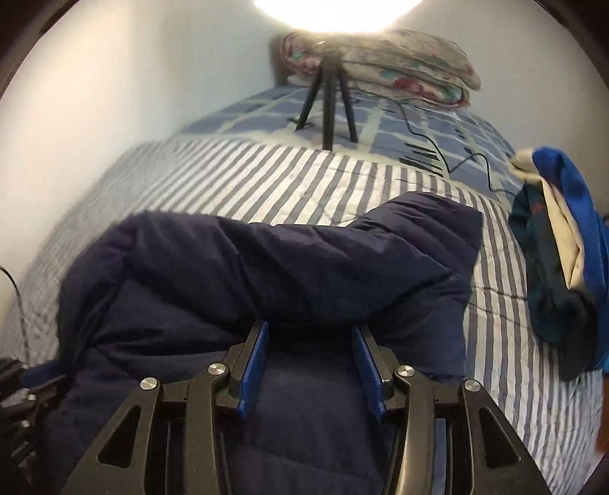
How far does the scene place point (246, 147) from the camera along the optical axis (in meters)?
0.356

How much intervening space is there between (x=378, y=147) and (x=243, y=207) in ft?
0.913

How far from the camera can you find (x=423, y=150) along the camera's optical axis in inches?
15.70

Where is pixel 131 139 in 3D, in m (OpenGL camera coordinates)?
(-0.352, 0.247, -0.328)

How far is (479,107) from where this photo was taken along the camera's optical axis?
2.756ft

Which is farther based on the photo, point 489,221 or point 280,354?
point 489,221

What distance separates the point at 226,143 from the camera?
366 millimetres

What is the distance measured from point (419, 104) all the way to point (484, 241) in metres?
0.770

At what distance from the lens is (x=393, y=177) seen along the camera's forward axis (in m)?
0.303

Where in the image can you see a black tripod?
(329, 103)

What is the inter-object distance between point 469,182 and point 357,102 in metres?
0.456

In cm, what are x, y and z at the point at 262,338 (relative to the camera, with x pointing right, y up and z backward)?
(-1.9, -3.5, -10.1)

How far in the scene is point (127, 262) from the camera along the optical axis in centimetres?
11.3

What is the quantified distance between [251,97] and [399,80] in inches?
22.31

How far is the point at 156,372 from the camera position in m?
0.094

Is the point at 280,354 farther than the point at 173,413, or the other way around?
the point at 280,354

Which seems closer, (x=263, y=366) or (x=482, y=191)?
(x=263, y=366)

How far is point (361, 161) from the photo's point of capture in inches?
13.18
